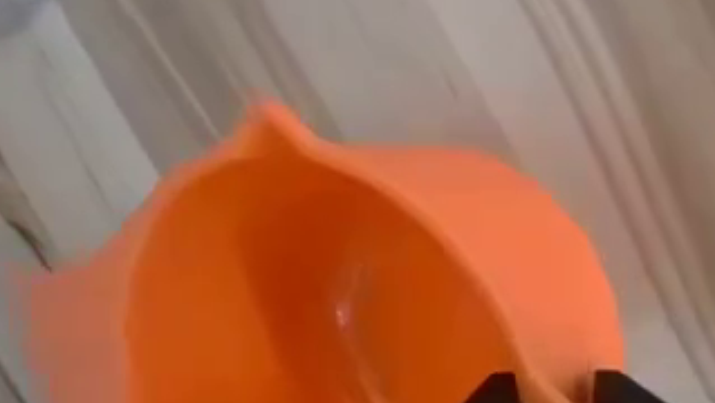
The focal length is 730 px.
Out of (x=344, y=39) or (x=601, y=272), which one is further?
(x=344, y=39)

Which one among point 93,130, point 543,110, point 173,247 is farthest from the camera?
point 93,130

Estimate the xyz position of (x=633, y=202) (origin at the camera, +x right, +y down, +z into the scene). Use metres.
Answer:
(0.059, 0.000, 0.151)

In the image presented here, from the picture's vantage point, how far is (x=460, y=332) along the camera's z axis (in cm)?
15.2

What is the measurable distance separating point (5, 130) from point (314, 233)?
0.118m

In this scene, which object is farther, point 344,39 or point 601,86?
point 344,39

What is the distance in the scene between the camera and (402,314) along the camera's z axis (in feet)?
0.521

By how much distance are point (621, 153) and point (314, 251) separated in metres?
0.069

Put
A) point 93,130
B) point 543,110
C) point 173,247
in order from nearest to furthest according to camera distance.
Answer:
point 173,247, point 543,110, point 93,130

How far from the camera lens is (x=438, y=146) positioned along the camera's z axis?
0.556 ft

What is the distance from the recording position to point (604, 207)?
15.4 centimetres

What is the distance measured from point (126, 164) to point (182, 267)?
8.0cm

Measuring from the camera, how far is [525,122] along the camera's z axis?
0.524 feet

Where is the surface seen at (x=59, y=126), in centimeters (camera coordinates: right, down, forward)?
(-8.0, -2.0, 22.0)

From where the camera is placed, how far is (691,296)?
0.485ft

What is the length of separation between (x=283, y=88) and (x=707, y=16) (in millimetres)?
99

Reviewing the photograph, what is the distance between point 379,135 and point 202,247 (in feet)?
0.178

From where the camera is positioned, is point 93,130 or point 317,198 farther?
point 93,130

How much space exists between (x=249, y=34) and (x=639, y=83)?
94 millimetres

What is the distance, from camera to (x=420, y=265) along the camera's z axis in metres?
0.156

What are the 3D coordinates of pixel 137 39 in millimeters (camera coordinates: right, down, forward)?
(-54, -40, 203)

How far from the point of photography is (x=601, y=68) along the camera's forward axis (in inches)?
5.93

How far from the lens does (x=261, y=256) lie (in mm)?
152
